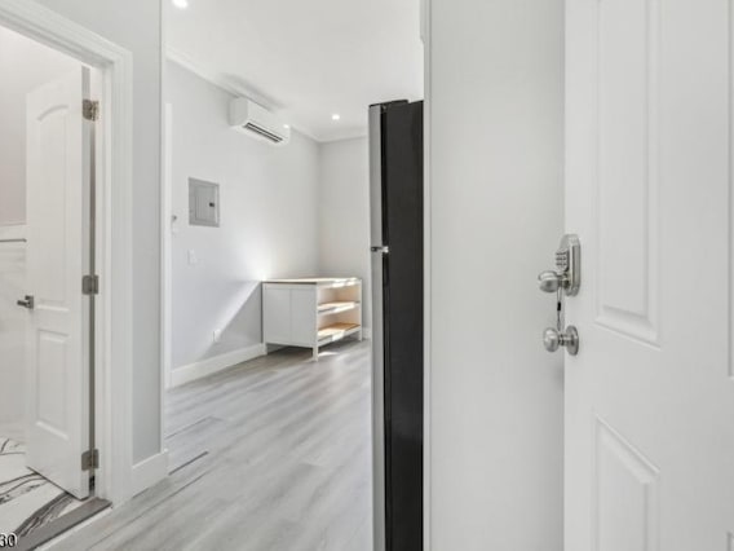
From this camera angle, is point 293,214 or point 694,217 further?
point 293,214

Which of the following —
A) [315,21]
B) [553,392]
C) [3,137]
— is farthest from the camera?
[315,21]

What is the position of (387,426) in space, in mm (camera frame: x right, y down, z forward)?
(61, 461, 1220)

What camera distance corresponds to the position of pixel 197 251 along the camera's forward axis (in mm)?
3704

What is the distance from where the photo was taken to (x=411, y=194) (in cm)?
117

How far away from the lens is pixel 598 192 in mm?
625

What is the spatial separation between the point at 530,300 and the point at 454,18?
0.73 m

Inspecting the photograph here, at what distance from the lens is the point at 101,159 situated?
1.68 m

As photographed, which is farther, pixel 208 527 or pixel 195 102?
pixel 195 102

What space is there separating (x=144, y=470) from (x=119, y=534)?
0.32 m

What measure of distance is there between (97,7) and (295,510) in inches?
88.8

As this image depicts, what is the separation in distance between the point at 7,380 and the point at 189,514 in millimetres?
1618

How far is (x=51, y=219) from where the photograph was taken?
1824 millimetres

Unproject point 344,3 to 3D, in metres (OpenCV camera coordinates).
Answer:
(-0.16, -1.88, 2.75)

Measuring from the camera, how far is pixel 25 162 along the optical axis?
7.34ft

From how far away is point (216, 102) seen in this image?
3878 millimetres

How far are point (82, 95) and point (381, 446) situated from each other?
1.91m

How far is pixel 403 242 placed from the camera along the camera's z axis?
1.19m

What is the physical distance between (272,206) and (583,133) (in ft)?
14.5

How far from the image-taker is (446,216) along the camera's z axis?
40.5 inches

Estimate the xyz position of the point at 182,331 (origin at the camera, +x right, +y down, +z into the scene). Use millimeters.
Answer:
(-1643, 501, 3520)

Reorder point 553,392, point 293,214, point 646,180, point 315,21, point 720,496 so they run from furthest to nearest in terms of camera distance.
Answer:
point 293,214 → point 315,21 → point 553,392 → point 646,180 → point 720,496

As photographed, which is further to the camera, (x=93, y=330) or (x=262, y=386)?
(x=262, y=386)
